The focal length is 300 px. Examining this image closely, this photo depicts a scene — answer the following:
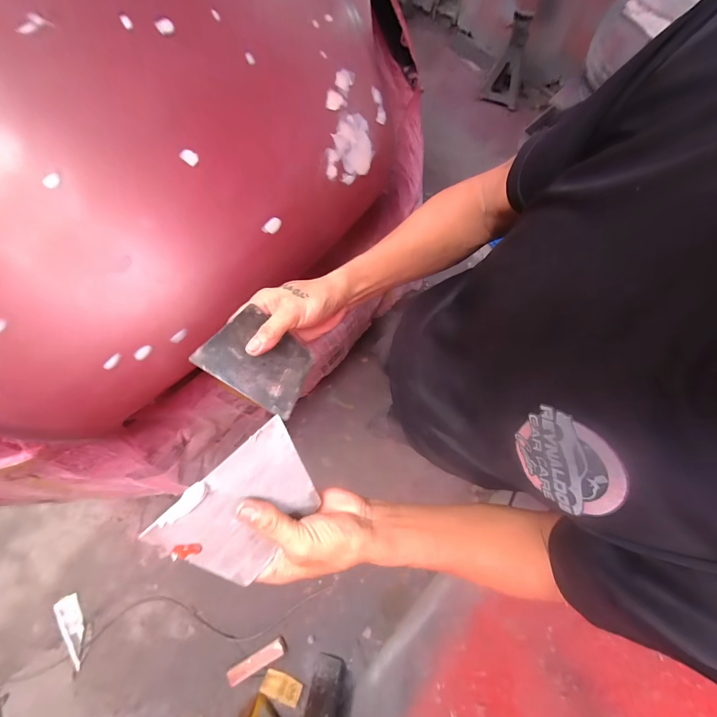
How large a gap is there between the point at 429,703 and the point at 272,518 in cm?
97.3

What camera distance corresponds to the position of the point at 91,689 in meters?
1.133

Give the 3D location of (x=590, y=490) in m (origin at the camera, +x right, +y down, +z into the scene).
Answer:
(0.162, 0.092, 0.212)

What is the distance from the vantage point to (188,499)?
250mm

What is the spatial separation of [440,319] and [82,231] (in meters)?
0.547

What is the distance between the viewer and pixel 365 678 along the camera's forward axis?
42.50 inches

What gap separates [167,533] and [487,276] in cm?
36.2

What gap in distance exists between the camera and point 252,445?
0.276m

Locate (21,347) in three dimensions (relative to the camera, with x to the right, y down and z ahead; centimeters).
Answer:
(-50.8, -1.7, 45.8)

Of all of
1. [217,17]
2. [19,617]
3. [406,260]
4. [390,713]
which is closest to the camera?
[406,260]

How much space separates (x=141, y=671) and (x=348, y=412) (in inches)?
49.08

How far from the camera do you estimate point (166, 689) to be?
1139 millimetres

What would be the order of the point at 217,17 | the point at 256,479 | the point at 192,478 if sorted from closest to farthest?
the point at 256,479, the point at 217,17, the point at 192,478

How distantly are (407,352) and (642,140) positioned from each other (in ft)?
0.933

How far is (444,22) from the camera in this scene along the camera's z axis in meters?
1.863

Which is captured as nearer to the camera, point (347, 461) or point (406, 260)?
point (406, 260)

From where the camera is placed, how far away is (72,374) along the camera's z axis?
0.475m

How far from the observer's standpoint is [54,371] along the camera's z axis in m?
0.468

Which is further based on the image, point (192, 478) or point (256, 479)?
point (192, 478)

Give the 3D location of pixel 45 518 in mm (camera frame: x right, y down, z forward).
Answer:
(-1250, 638, 1212)

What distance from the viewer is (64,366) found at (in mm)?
471

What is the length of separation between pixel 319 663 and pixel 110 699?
2.583 feet
